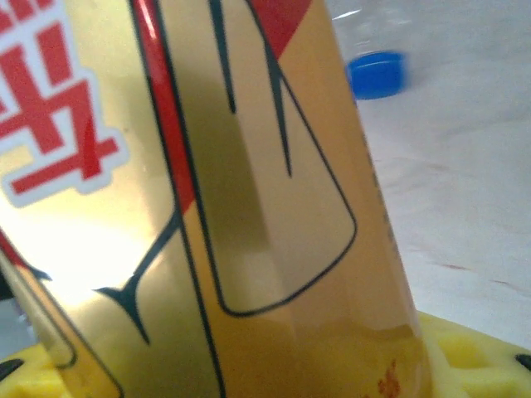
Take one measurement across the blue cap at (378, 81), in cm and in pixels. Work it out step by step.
True size ≈ 2.4 cm
Edge pixels: (374, 52), (381, 97)
Size in pixels = √((381 - 374)² + (97 - 52)²) = 46 px
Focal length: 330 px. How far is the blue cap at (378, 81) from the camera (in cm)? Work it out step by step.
Distance from the camera = focal length × true size / size in pixels = 330 × 2.4 / 46 = 17.2 cm
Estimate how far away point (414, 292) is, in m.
0.186
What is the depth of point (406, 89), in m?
0.188
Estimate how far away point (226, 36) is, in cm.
4.7
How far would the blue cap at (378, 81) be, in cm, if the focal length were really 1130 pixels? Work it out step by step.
Distance from the camera = focal length × true size / size in pixels = 1130 × 2.4 / 46 = 59.0 cm
